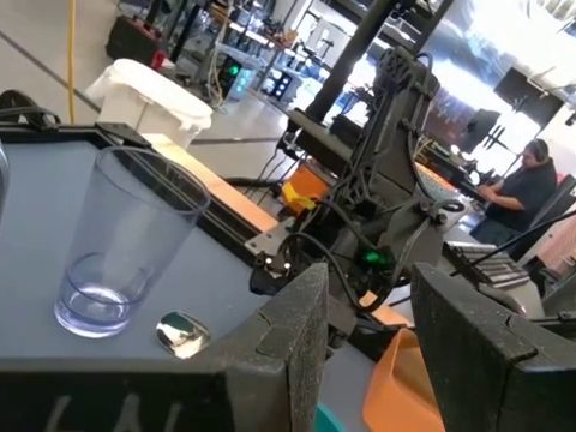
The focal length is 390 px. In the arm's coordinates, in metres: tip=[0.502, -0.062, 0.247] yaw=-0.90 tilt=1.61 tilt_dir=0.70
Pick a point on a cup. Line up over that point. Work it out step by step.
Cup: pixel (106, 265)
Where the gripper would land: below the picture
Gap right in the picture: about -0.120 m
Gap up in the picture: about 0.175 m
Picture right, in the arm's axes = (cos(yaw), sin(yaw)) = (cos(-0.90), sin(-0.90)) = (0.622, -0.783)
Picture up, in the arm's axes = (-sin(yaw), cos(yaw)) = (0.783, 0.622)
Move = gap right * picture right + gap up * picture up = -0.120 * (0.622, -0.783) + 0.175 * (0.783, 0.622) = (0.062, 0.203) m
Goal = tip + move = (0.502, -0.062) + (0.062, 0.203) = (0.564, 0.141) m
Distance to move = sqrt(0.062^2 + 0.203^2) = 0.212 m
Already lined up (within 0.02 m)? 0.212 >= 0.02, so no
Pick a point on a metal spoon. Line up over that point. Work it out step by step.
Metal spoon: pixel (183, 334)
Where the gripper would land: below the picture
Gap right in the picture: about -0.044 m
Gap up in the picture: about 0.235 m
Picture right, in the arm's axes = (cos(yaw), sin(yaw)) = (cos(-0.90), sin(-0.90)) = (0.622, -0.783)
Picture up, in the arm's axes = (-sin(yaw), cos(yaw)) = (0.783, 0.622)
Move = gap right * picture right + gap up * picture up = -0.044 * (0.622, -0.783) + 0.235 * (0.783, 0.622) = (0.157, 0.181) m
Goal = tip + move = (0.502, -0.062) + (0.157, 0.181) = (0.659, 0.119) m
Distance to move = sqrt(0.157^2 + 0.181^2) = 0.240 m
Already lined up (within 0.02 m)? 0.240 >= 0.02, so no
